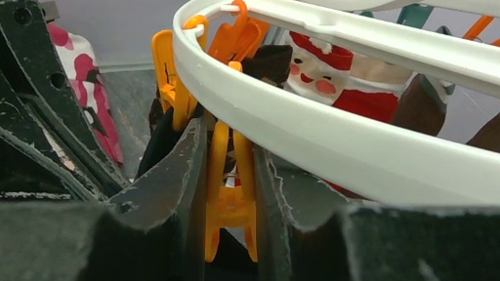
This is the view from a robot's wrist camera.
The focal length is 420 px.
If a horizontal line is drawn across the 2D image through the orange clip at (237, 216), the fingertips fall above it.
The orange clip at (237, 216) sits 0.032 m from the gripper's fingertips.
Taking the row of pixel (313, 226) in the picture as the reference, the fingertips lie above it.
